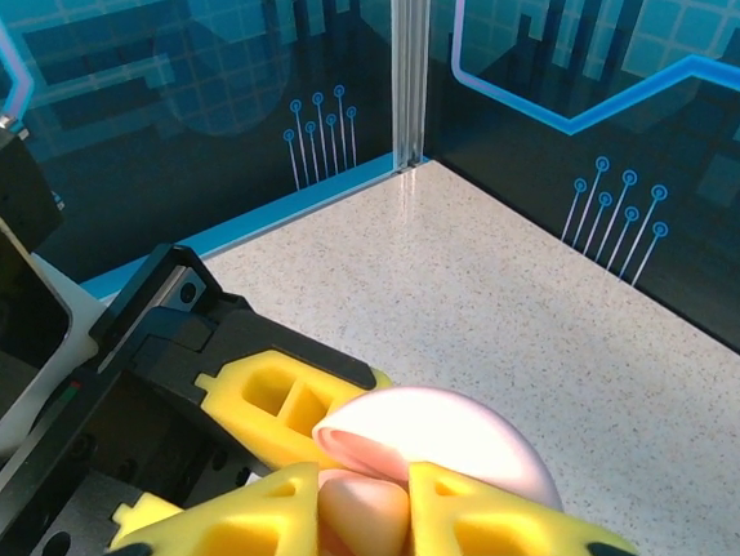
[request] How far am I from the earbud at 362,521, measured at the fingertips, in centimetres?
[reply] 0.8 cm
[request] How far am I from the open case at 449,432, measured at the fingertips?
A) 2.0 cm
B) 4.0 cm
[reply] A
